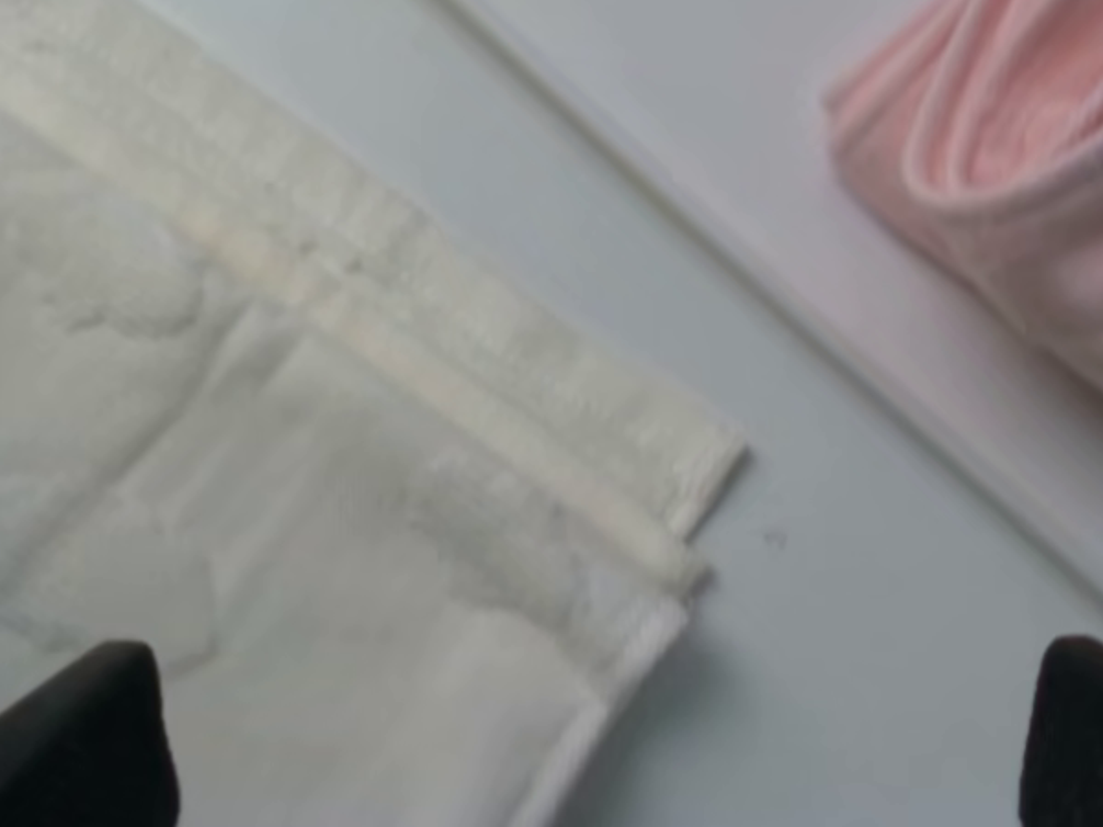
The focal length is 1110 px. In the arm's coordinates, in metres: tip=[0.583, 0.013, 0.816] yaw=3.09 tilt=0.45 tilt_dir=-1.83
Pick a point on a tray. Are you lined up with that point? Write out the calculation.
Tray: pixel (739, 133)
Spot straight below the gripper: (527, 580)
Gap right in the image ≈ 0.047 m
Gap up in the image ≈ 0.094 m
Image right, in the arm's axes = (cos(yaw), sin(yaw)) = (cos(3.09), sin(3.09)) = (-0.999, 0.052)
Image up, in the arm's axes = (-sin(yaw), cos(yaw)) = (-0.052, -0.999)
Move = gap right × image right + gap up × image up = 0.047 × (-0.999, 0.052) + 0.094 × (-0.052, -0.999) = (-0.052, -0.091) m
New position = tip + move = (0.583, 0.013) + (-0.052, -0.091) = (0.531, -0.078) m
Distance to move = √((-0.052)² + (-0.091)²) = 0.105 m
Lined up (within 0.02 m)? 0.105 ≥ 0.02, so no
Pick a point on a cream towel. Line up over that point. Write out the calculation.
Cream towel: pixel (335, 498)
Spot straight below the gripper: (527, 580)
Gap right in the image ≈ -0.038 m
Gap up in the image ≈ 0.016 m
Image right, in the arm's axes = (cos(yaw), sin(yaw)) = (cos(3.09), sin(3.09)) = (-0.999, 0.052)
Image up, in the arm's axes = (-sin(yaw), cos(yaw)) = (-0.052, -0.999)
Move = gap right × image right + gap up × image up = -0.038 × (-0.999, 0.052) + 0.016 × (-0.052, -0.999) = (0.037, -0.018) m
New position = tip + move = (0.583, 0.013) + (0.037, -0.018) = (0.620, -0.005) m
Distance to move = √(0.037² + (-0.018)²) = 0.041 m
Lined up before moving (within 0.02 m)? 0.041 ≥ 0.02, so no
